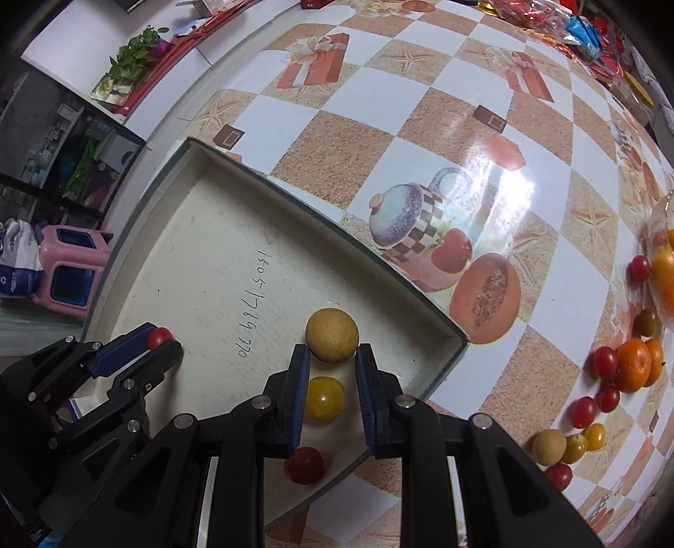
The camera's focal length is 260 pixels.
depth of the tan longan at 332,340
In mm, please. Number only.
115
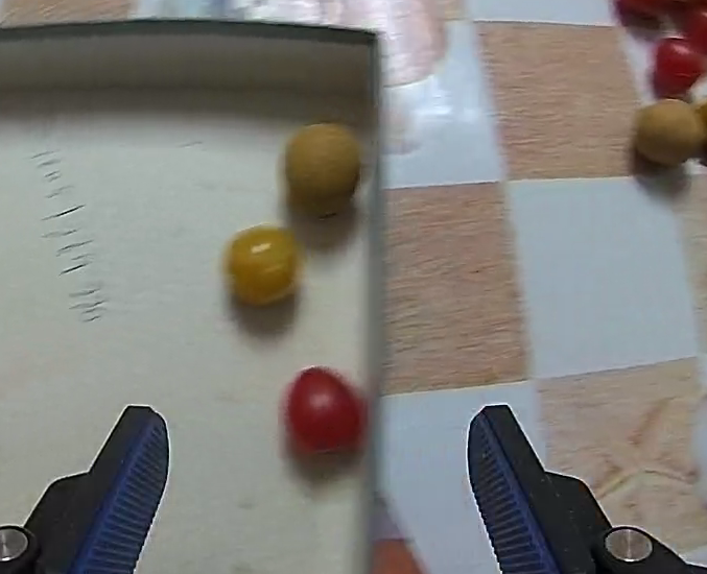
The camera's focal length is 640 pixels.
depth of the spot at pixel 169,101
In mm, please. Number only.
206
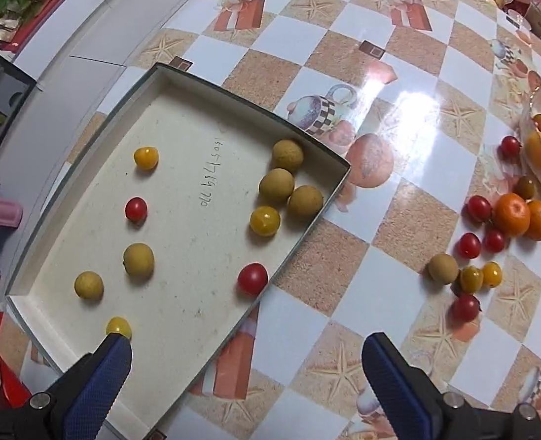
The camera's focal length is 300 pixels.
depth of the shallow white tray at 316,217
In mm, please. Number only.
212
